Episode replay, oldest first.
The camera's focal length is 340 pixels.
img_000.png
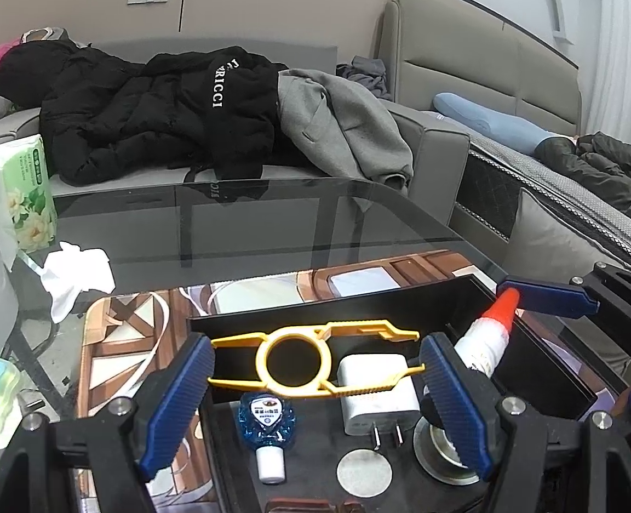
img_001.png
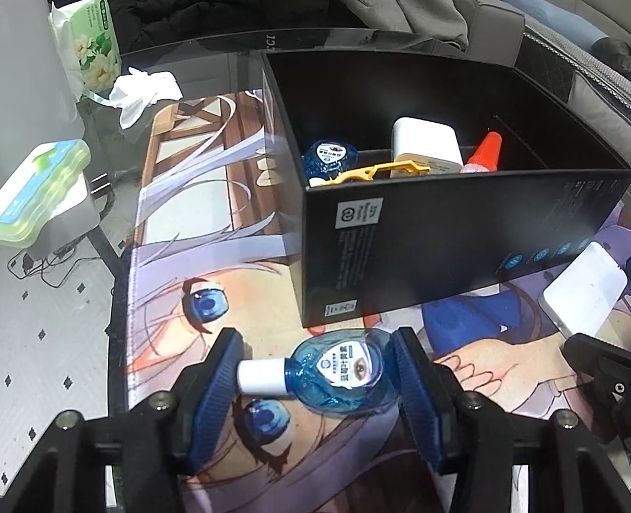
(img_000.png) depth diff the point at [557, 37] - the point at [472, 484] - 141.6 centimeters.
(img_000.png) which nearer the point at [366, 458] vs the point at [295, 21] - The point at [366, 458].
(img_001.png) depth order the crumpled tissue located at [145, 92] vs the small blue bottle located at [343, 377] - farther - The crumpled tissue.
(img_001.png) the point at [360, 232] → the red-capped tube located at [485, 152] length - 11.9 centimeters.
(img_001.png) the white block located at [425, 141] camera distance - 18.1 centimeters.
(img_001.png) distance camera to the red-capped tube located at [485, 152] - 16.5 centimeters.
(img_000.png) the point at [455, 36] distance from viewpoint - 127.7 centimeters.
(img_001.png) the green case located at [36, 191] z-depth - 13.6 centimeters.
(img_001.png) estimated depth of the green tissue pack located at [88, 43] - 24.5 centimeters.
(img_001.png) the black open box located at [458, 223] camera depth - 10.6 centimeters.
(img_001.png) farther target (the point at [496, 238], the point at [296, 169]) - The point at [496, 238].
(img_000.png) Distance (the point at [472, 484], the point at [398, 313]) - 11.7 centimeters.
